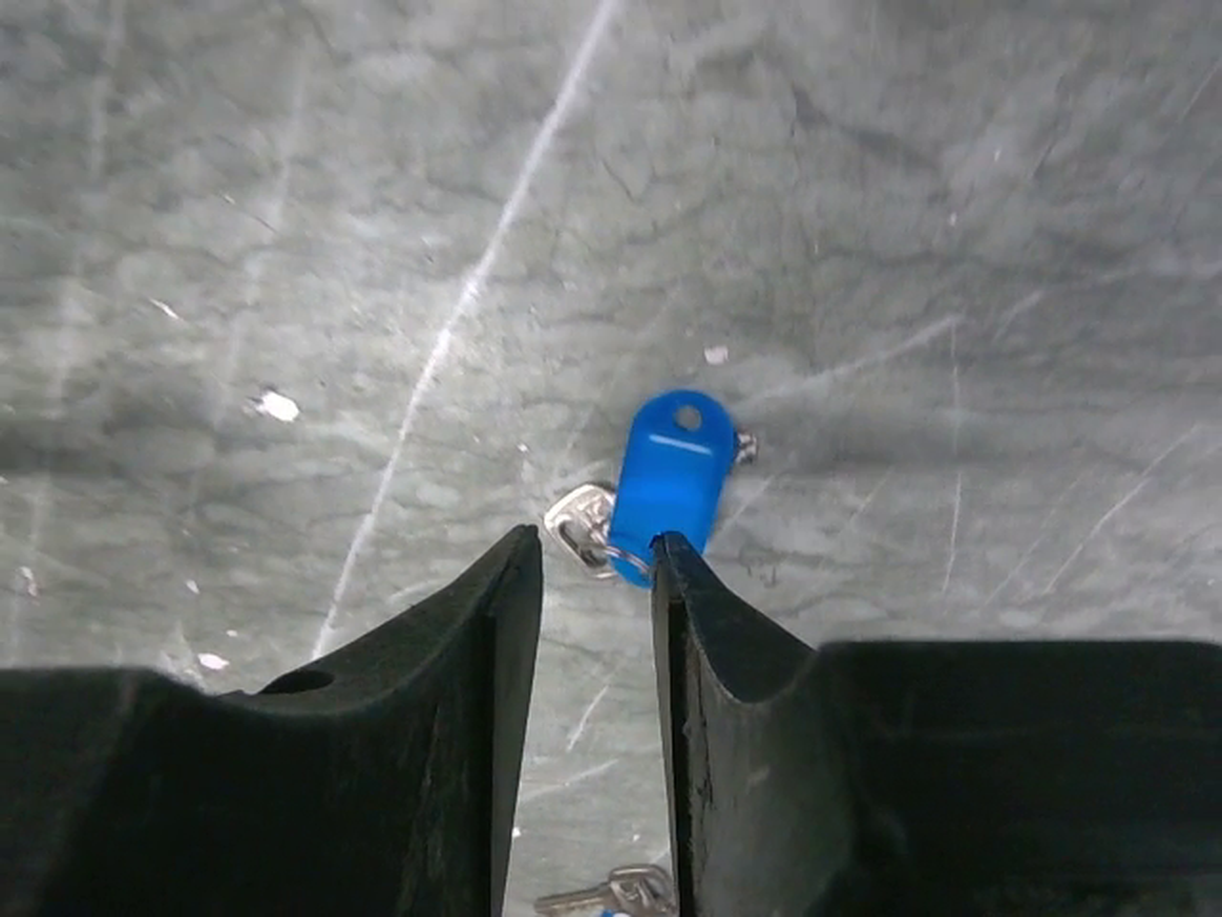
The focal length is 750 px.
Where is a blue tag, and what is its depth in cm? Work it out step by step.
Location: (680, 438)
Opposite edges: (619, 478), (718, 500)
Span in the image = sqrt((718 - 619)**2 + (500 - 478)**2) = 101 px
True span ~ 2.2 cm
Depth = focal length * true span / span in the image = 750 * 2.2 / 101 = 16.3 cm
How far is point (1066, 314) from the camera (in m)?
0.142
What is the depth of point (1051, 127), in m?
0.126
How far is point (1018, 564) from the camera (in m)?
0.172
